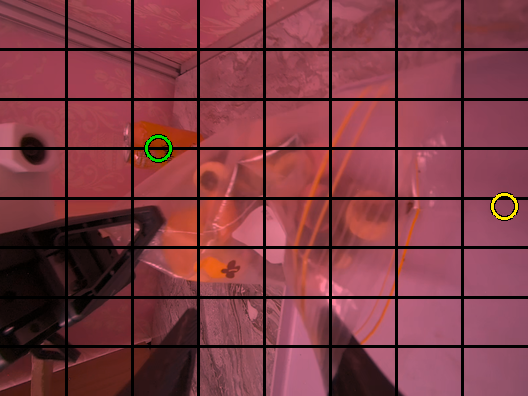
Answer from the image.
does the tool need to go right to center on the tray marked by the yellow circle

Yep.

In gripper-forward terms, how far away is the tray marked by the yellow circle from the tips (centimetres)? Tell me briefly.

That'd be 3.5 centimeters.

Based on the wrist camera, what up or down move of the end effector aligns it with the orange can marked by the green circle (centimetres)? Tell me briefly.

Just 0.2 centimeters up.

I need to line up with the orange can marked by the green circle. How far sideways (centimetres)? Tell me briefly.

About 14.0 centimeters left.

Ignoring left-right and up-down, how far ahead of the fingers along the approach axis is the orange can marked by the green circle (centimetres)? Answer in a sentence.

The orange can marked by the green circle is 24.6 centimeters ahead.

